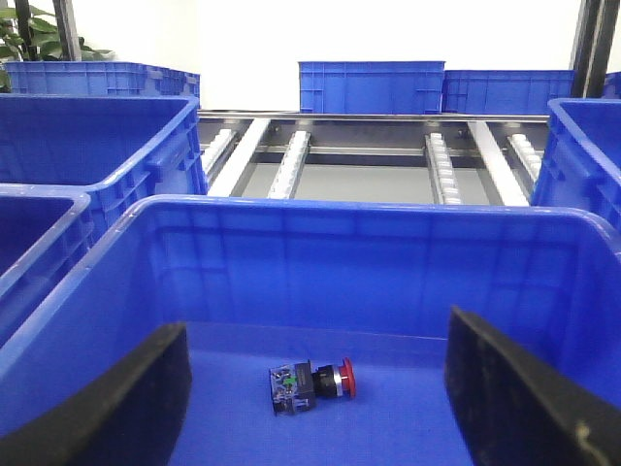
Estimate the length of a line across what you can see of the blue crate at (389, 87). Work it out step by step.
Real span ≈ 39.1 cm
Opposite edges: (300, 88), (441, 87)
Span in the image = √((441 - 300)² + (88 - 87)²) = 141 px
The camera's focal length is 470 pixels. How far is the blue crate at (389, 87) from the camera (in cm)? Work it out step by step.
Distance = focal length · real span / span in the image = 470 · 39.1 / 141 = 130.3 cm
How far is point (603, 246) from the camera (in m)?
0.381
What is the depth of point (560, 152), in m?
0.600
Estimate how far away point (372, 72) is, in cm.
131.5
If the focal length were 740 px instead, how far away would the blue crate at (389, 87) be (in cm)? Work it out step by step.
Distance = focal length · real span / span in the image = 740 · 39.1 / 141 = 205.2 cm
